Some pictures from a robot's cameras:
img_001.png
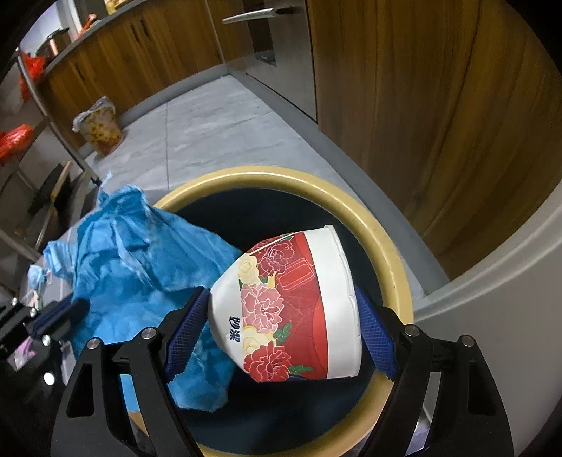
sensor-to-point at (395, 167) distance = 297 mm
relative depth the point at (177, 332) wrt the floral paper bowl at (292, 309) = -33 mm
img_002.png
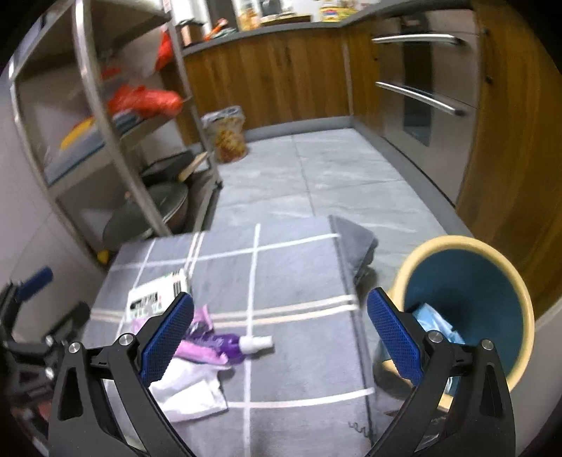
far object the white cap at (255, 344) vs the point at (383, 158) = The point at (383, 158)
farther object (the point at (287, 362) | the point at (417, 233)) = The point at (417, 233)
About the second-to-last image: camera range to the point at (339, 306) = 104 mm
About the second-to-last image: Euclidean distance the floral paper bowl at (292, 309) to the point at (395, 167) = 294 mm
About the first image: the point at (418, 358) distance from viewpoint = 54 mm
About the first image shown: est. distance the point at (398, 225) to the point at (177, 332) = 392 mm
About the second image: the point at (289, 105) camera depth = 1240 mm
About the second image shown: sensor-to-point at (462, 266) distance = 265 mm
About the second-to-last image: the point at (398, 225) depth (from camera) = 363 mm
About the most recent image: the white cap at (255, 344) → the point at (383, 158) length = 1078 mm
